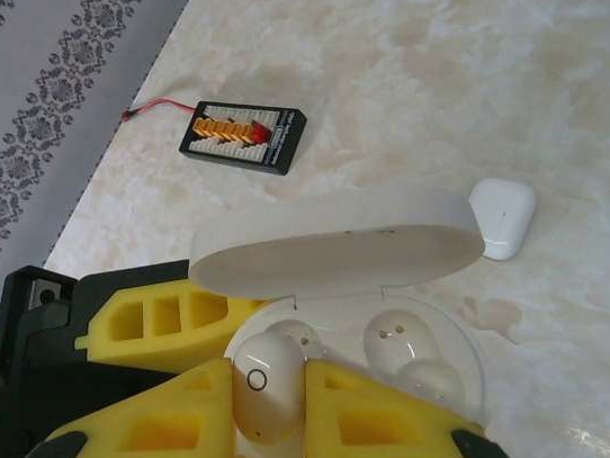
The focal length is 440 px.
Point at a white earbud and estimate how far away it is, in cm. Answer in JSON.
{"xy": [269, 395], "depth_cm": 8.4}
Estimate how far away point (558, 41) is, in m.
0.359
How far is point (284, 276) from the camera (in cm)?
9.9
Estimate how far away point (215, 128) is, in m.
0.492
